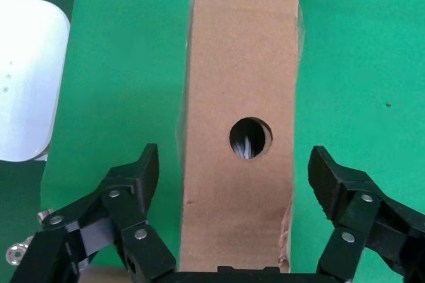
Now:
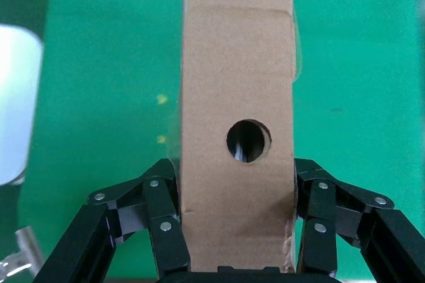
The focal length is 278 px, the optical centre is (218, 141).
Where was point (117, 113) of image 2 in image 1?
[146, 93]
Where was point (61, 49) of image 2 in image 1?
[90, 21]
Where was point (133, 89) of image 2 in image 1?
[164, 68]
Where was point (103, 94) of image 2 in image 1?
[133, 72]
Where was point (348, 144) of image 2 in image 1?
[398, 142]
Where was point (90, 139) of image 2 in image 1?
[116, 120]
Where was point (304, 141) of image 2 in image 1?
[349, 136]
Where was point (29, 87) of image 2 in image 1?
[56, 61]
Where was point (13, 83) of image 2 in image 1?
[40, 56]
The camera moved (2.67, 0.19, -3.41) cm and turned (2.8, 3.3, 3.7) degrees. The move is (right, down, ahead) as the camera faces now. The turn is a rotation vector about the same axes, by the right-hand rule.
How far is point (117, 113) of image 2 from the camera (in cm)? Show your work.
In image 1: (146, 93)
Lens distortion: small
With the camera's turn undone = (146, 93) rotated by (-2.8, -3.3, -3.7) degrees = (127, 111)
Parallax in x = 127 − 117 = 10 px
Pixels from centre = 127 − 218 = -91 px
Depth = (focal length × move right − pixels from centre × move ahead) / parallax = (278 × 2.67 − (-91) × (-3.41)) / 10 = (742.26 − 310.31) / 10 = 431.95 / 10 = 43.2 cm
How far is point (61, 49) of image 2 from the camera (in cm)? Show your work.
In image 1: (90, 21)
Lens distortion: small
With the camera's turn undone = (90, 21) rotated by (-2.8, -3.3, -3.7) degrees = (66, 43)
Parallax in y = 43 − 49 = -6 px, too small to triangulate
Estimated depth ≈ 43.5 cm
